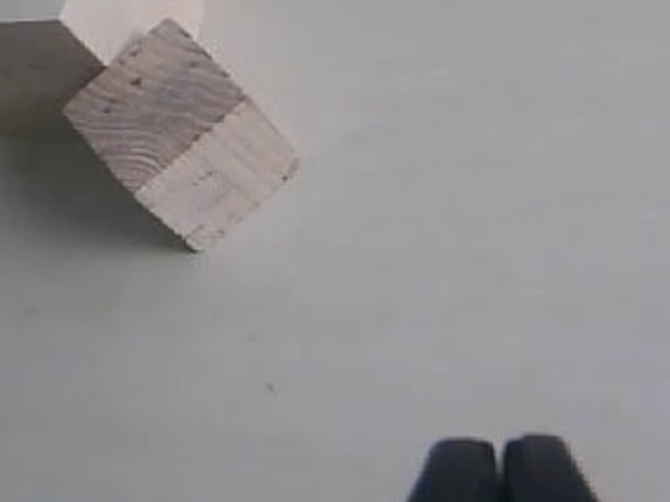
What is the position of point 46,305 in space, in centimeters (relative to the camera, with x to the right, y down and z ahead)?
(-10.3, 1.9, 44.1)

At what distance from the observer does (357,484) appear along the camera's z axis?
1.225 feet

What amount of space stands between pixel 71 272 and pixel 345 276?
0.349 feet

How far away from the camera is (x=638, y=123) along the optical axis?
0.39 meters

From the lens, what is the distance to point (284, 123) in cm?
43.6

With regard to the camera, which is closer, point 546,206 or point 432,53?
point 546,206

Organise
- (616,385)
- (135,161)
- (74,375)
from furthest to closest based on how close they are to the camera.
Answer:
(74,375) > (135,161) > (616,385)

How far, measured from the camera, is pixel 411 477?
36.8cm

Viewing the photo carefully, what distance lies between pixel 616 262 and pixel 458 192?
0.203 ft

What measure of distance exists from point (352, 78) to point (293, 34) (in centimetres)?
3.4

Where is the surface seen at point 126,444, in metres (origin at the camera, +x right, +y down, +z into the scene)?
(-0.069, 0.065, 0.408)

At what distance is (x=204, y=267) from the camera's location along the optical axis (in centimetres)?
42.4

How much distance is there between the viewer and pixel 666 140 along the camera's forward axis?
1.250 ft

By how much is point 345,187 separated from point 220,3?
0.10m

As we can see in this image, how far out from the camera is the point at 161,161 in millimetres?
384

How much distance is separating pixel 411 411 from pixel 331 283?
5.5 centimetres

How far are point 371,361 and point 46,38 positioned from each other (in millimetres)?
151

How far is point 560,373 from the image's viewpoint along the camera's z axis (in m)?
0.36

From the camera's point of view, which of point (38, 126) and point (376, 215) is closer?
point (376, 215)

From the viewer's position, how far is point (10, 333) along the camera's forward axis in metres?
0.44

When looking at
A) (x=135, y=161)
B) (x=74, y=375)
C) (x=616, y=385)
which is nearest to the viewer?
(x=616, y=385)

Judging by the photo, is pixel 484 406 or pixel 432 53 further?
pixel 432 53

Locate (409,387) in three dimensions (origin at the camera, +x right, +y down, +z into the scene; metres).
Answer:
(0.024, 0.044, 0.380)
